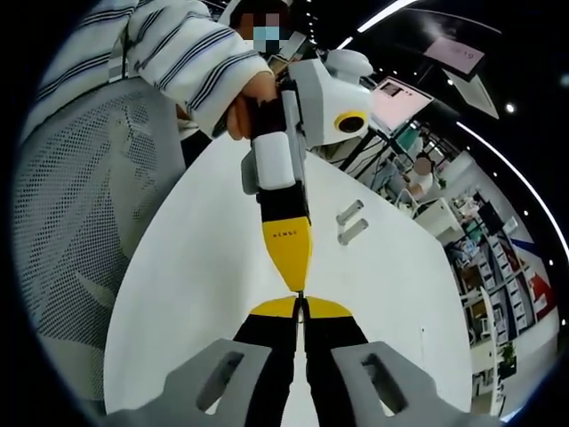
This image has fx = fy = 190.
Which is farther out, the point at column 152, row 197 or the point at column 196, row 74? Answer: The point at column 152, row 197.
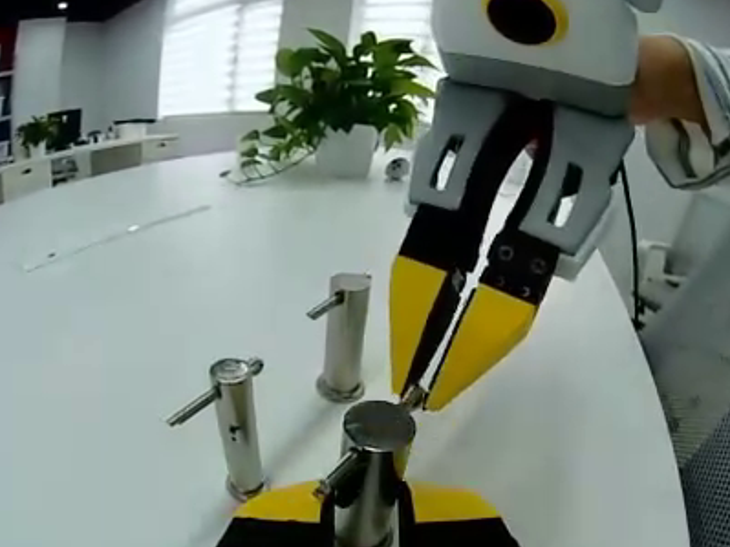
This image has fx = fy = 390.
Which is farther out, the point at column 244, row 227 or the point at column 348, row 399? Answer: The point at column 244, row 227.
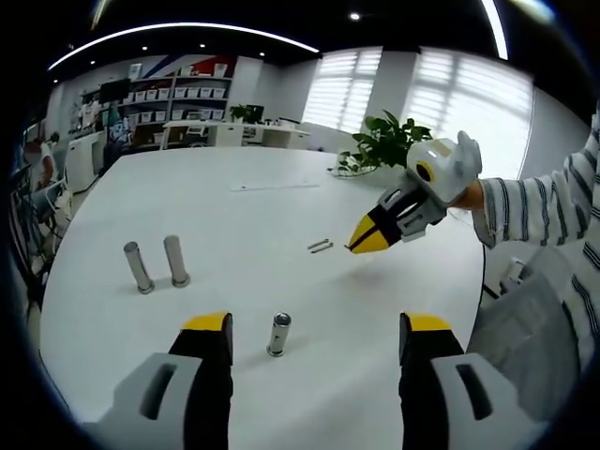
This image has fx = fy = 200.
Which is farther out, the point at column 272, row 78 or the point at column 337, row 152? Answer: The point at column 272, row 78.
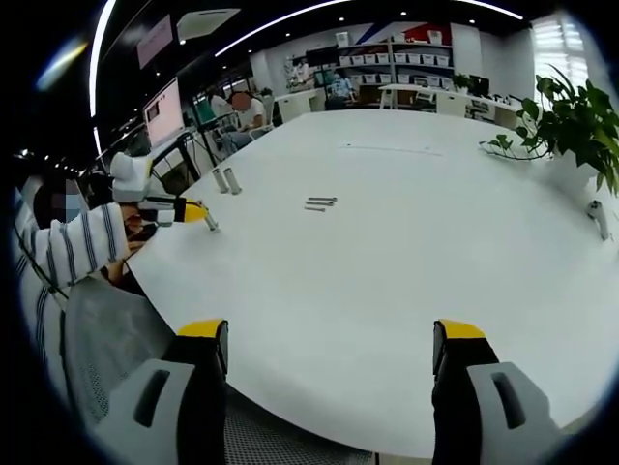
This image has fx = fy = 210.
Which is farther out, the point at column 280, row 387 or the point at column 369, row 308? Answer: The point at column 369, row 308.
